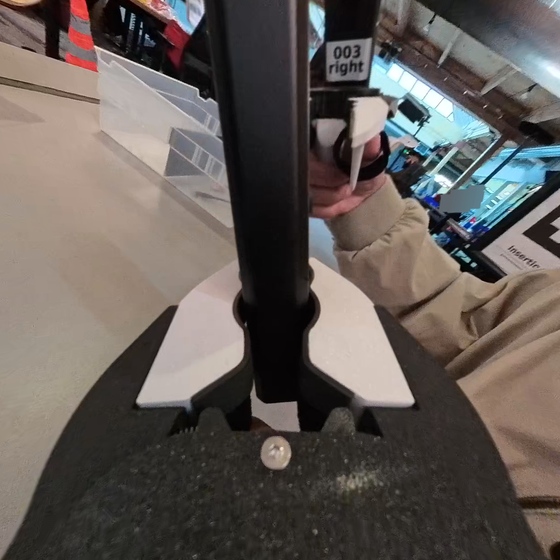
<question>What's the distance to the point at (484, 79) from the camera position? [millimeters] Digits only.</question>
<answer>4976</answer>
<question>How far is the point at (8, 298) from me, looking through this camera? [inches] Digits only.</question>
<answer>6.4</answer>
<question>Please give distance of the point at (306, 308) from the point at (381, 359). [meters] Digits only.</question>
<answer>0.030</answer>
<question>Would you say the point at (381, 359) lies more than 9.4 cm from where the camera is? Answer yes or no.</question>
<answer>no</answer>
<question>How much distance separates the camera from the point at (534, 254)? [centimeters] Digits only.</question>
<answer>47.0</answer>
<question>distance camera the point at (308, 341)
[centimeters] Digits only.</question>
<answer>7.8</answer>
